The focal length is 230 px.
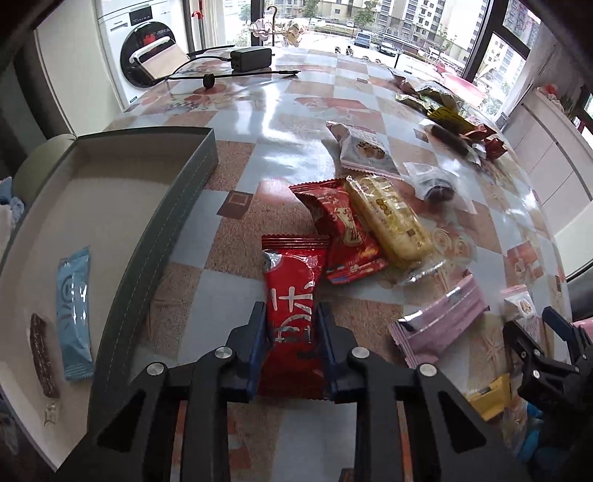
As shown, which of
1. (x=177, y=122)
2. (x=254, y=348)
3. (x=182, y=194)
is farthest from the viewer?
(x=177, y=122)

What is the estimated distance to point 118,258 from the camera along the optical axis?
0.435 ft

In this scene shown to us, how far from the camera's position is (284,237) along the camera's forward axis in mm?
126

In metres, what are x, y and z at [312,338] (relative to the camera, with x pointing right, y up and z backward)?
(0.010, -0.040, -0.102)

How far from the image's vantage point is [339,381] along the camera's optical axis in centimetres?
6.7

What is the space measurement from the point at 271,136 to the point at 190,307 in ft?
0.56

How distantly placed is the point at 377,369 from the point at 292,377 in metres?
0.04

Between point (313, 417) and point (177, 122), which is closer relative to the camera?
point (313, 417)

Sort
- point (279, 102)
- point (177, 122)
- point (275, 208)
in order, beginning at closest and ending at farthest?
point (275, 208) → point (177, 122) → point (279, 102)

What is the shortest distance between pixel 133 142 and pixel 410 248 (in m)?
0.26

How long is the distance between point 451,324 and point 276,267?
11.8 centimetres

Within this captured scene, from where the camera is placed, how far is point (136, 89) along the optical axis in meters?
0.86

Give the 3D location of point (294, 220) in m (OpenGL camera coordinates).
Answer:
(0.002, 0.023, -0.158)

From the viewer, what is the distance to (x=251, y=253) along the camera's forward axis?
0.14 meters

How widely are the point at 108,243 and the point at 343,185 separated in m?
0.18

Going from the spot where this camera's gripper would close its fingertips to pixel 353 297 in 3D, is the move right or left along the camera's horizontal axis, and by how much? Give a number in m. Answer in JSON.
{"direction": "right", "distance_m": 0.038}

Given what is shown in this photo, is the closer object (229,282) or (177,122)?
(229,282)

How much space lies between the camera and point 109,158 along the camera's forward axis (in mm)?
181

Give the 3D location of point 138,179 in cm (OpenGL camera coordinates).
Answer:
(-13.9, 6.8, -16.7)

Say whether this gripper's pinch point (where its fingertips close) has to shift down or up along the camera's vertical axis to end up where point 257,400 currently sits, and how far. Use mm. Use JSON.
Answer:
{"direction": "down", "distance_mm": 46}

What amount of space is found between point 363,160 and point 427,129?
18.1cm

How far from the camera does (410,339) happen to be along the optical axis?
0.382ft

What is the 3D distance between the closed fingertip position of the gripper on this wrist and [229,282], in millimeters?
42

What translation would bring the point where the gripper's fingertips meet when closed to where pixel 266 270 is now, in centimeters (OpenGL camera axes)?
(-1.3, 2.6, 1.2)

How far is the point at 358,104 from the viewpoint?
0.25 meters

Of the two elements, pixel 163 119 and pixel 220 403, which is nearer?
pixel 220 403

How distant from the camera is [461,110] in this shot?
0.29 m
